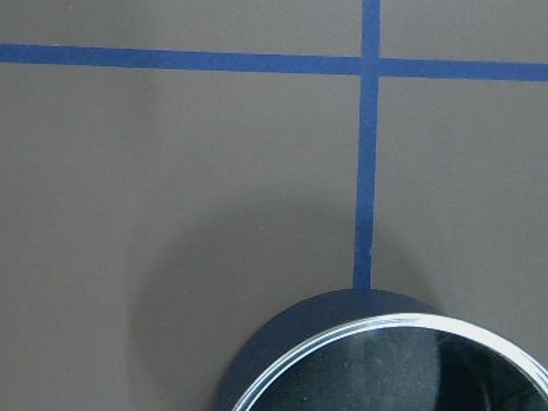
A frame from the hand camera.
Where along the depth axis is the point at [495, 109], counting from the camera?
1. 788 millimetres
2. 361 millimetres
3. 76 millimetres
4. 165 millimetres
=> 2.
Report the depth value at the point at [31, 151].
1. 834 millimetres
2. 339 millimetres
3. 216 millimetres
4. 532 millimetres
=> 2.
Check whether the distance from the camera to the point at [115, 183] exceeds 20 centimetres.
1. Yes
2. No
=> 1.
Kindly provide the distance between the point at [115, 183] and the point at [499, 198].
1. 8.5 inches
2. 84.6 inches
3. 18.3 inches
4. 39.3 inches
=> 1.
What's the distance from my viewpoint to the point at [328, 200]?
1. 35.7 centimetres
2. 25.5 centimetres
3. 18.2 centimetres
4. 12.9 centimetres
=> 1.
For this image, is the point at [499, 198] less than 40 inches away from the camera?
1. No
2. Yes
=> 2.
